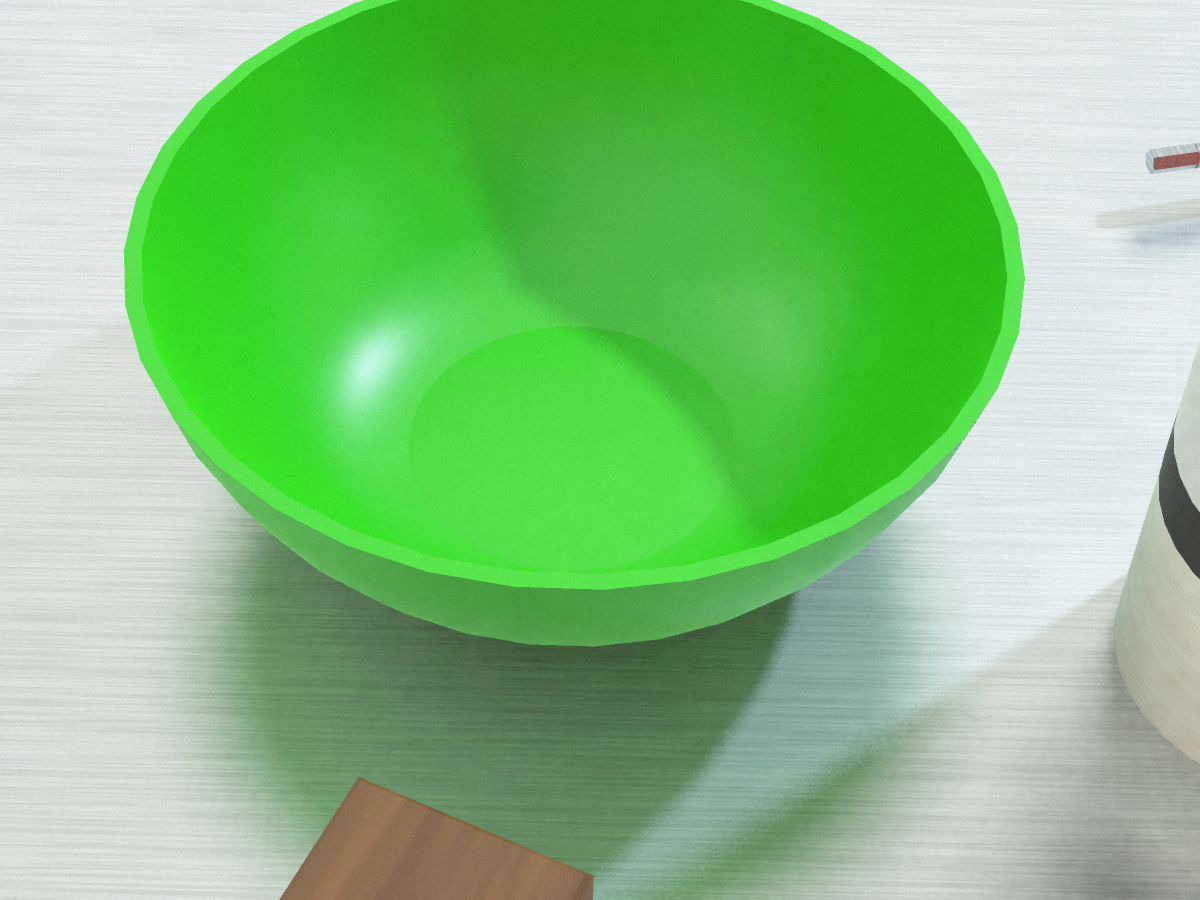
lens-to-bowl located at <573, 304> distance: 45.4 centimeters.
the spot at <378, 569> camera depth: 34.8 centimeters.
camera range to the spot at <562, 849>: 37.6 centimeters.
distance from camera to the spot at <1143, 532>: 38.9 centimeters.
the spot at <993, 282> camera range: 39.3 centimeters.
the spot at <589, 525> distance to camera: 41.7 centimeters.
